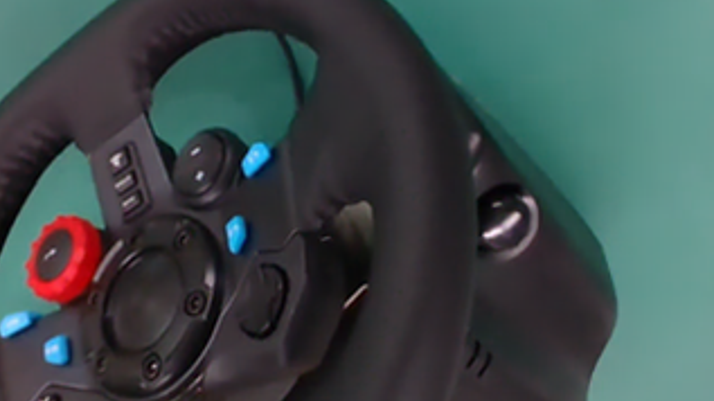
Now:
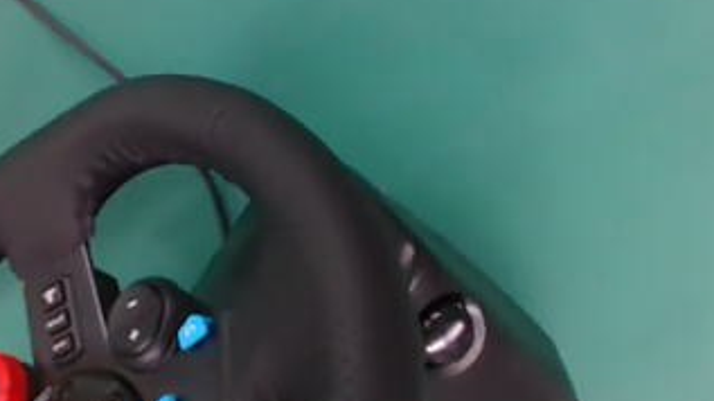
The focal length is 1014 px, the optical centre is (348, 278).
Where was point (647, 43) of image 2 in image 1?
out of view
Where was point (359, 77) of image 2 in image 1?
[463, 1]
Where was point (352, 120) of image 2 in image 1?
[452, 43]
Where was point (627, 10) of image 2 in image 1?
out of view
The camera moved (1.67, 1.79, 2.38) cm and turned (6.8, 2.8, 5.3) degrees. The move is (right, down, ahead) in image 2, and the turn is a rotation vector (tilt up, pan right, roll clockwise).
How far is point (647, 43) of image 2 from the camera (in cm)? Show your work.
Match in image 1: out of view, so can't triangulate
Depth by eye: about 48.9 cm
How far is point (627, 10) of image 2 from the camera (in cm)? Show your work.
Match in image 1: out of view, so can't triangulate
Depth by eye: about 48.7 cm
